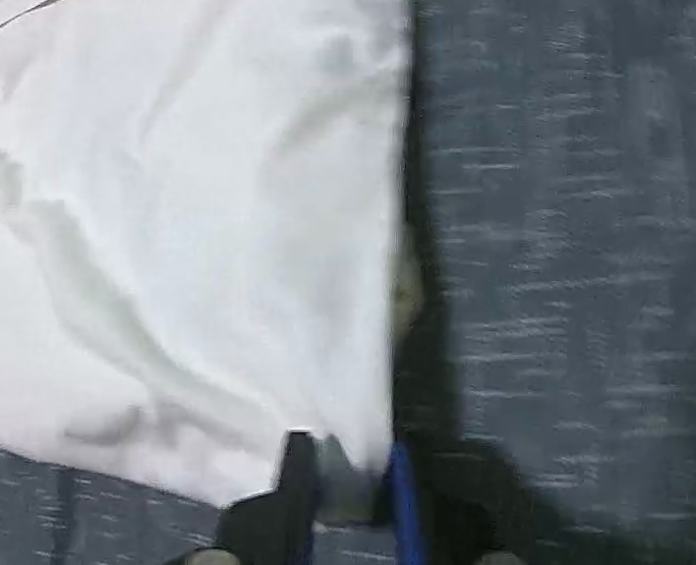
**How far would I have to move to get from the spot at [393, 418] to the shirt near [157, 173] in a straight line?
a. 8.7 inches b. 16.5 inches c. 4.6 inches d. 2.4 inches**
c.

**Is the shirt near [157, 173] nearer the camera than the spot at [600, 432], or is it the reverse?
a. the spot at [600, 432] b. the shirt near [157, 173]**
a.

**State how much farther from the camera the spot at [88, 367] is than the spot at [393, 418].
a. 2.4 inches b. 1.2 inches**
b.

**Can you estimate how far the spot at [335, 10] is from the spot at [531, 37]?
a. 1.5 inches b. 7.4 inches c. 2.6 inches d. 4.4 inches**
c.

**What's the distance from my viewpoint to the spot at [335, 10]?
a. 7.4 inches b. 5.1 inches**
a.

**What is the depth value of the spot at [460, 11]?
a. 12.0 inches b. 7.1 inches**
b.

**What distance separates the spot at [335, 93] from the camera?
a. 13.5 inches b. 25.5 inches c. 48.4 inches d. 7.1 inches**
d.

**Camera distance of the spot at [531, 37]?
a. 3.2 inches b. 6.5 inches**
b.

